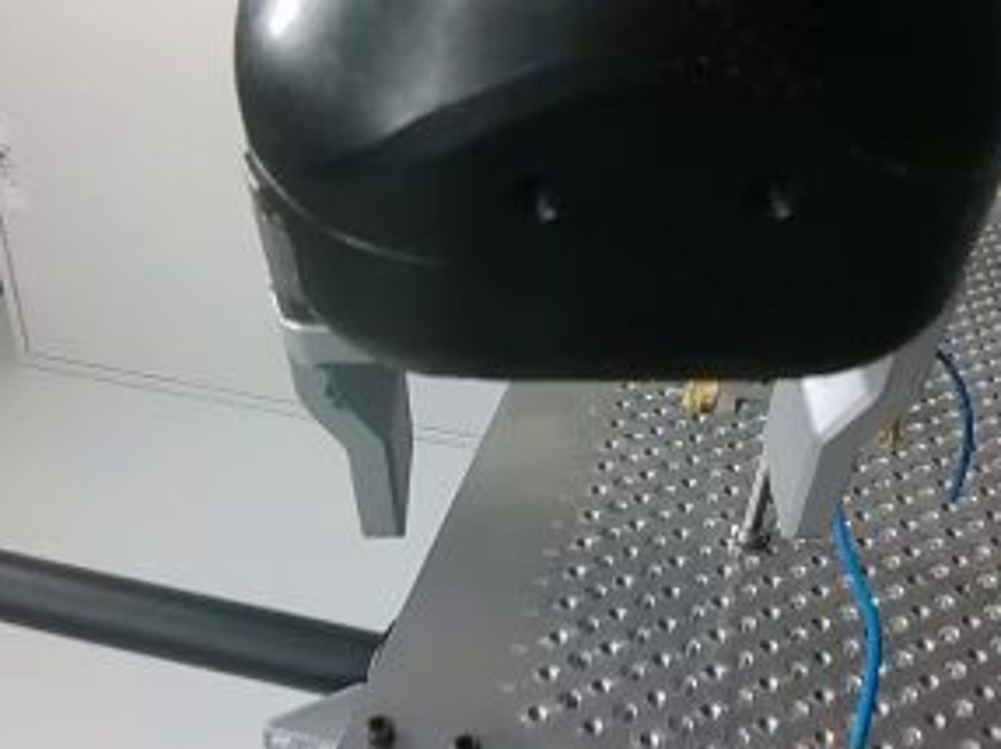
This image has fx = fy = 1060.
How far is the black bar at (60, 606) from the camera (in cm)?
43.7
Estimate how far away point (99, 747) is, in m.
1.253
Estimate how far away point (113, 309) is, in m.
1.738
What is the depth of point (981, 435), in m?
0.565
